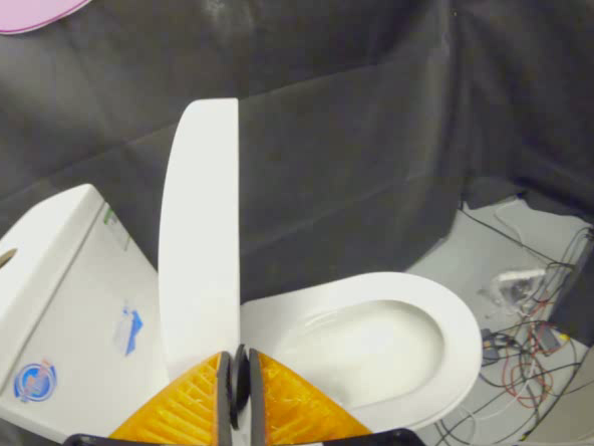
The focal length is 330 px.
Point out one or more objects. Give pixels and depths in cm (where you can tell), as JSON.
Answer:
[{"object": "open seat", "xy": [393, 348], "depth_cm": 51.2}, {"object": "tank", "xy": [32, 297], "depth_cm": 21.2}, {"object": "toilet lid", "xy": [200, 227]}]

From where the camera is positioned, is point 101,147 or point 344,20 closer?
point 101,147

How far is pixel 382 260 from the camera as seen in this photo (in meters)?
1.054

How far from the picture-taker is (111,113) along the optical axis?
501 millimetres

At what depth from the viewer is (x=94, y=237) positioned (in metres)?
0.342

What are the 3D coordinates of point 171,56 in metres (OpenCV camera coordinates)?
(-0.219, -0.360, 0.508)

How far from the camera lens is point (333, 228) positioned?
0.897 meters

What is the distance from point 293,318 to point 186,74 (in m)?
0.541

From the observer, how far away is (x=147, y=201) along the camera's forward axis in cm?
61.5

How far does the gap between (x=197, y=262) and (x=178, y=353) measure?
4.8 centimetres

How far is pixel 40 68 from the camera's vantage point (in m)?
0.384

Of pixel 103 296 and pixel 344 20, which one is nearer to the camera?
pixel 103 296

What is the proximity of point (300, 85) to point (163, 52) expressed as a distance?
12.07 inches

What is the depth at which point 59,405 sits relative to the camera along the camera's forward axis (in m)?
0.193

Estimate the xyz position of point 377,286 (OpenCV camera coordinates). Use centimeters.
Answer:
(13.8, 12.0, 53.4)

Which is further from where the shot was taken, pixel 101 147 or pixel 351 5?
pixel 351 5

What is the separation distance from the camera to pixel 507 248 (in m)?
1.052

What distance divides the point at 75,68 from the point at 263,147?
0.431m
